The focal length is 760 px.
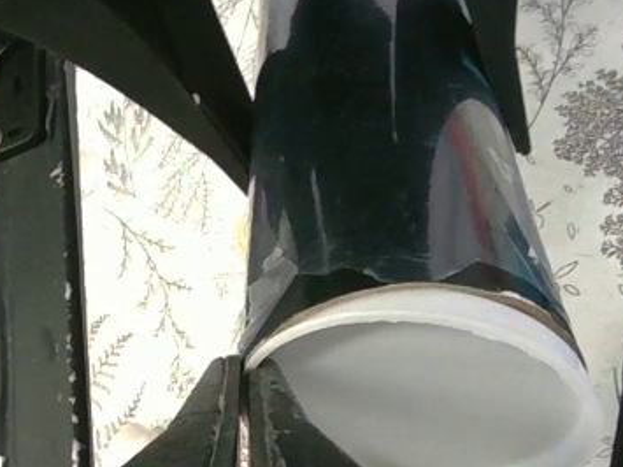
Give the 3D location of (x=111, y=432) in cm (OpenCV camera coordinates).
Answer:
(-10.2, 10.1, 37.4)

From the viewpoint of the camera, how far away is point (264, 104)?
0.189m

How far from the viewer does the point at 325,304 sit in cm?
12.8

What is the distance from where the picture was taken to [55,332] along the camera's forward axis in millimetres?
407

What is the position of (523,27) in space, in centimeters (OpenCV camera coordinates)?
(10.0, -9.7, 37.5)

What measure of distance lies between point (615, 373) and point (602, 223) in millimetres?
63

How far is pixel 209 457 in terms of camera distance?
9.2cm

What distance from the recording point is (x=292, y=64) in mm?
187

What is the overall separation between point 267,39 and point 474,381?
0.377 feet

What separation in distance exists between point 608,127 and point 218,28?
198 millimetres

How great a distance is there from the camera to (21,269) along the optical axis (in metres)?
0.432

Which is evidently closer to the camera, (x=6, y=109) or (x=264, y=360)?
(x=264, y=360)

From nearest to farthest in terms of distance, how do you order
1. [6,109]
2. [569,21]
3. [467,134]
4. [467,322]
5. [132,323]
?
1. [467,322]
2. [467,134]
3. [569,21]
4. [132,323]
5. [6,109]

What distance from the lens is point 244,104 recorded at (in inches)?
8.48

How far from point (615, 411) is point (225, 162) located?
0.631 feet

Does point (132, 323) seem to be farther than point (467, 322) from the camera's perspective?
Yes

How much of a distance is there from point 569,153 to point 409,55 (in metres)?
0.192

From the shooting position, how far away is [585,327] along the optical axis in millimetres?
316

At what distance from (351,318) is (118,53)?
8.6 centimetres

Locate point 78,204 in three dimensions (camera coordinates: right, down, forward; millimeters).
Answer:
(-138, -17, 439)

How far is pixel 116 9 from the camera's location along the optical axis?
0.522ft

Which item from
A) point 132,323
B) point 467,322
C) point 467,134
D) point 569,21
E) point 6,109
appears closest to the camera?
point 467,322
